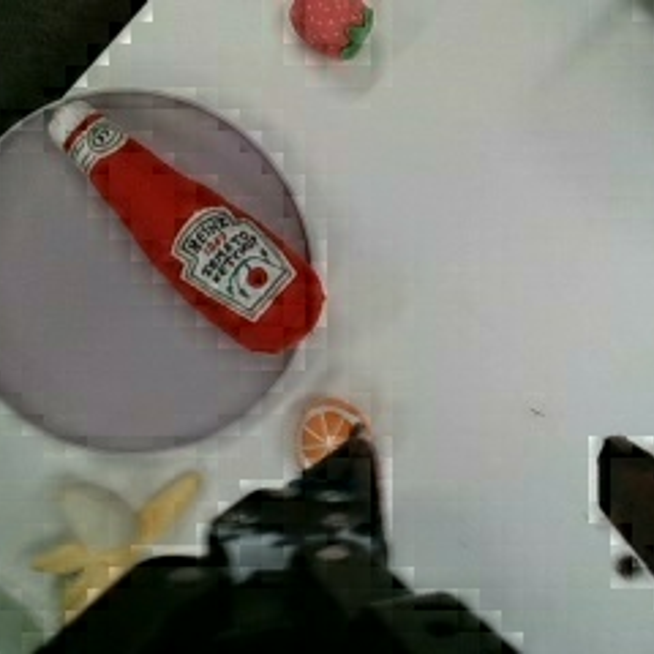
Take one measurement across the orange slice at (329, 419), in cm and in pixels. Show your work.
Physical size ≈ 5.0 cm
Endpoints: (294, 446), (351, 404)
Apparent size = √((351 - 294)² + (446 - 404)²) = 71 px
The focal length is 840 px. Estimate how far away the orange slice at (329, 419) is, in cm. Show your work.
Depth = focal length × physical size / apparent size = 840 × 5.0 / 71 = 59.2 cm
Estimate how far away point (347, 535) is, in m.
0.128
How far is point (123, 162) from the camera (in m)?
0.547
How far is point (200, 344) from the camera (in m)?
0.582
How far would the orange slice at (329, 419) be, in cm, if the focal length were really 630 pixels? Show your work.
Depth = focal length × physical size / apparent size = 630 × 5.0 / 71 = 44.4 cm
